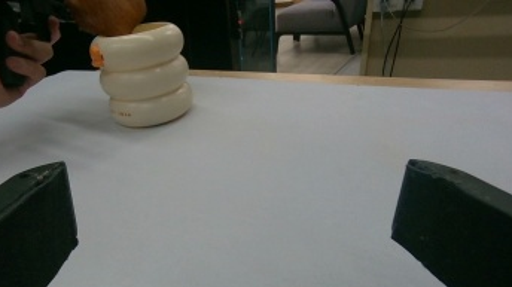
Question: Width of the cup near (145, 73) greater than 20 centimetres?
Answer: No.

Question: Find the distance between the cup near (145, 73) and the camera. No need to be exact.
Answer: Roughly 34 centimetres from the viewpoint.

